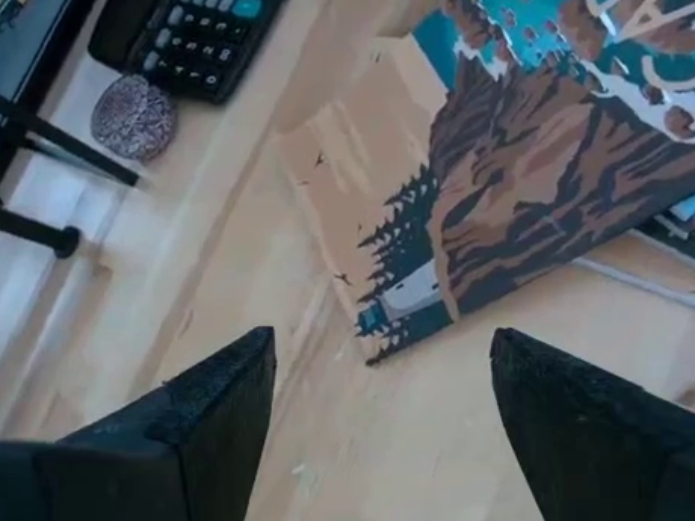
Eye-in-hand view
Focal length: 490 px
Prompt: Which has more distance from the camera: the point at x=416, y=257 or the point at x=142, y=249?
Response: the point at x=142, y=249

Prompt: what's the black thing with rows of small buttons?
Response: A calculator

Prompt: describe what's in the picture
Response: Two dark gripper fingers sit over a light wooden surface with an illustrated print of cliffs and trees, a black calculator, a round speckled grey object and some thin black legs at the left edge.

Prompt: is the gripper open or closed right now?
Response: The gripper is open, with a wide gap between its fingers.

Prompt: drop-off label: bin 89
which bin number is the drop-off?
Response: Bin 89

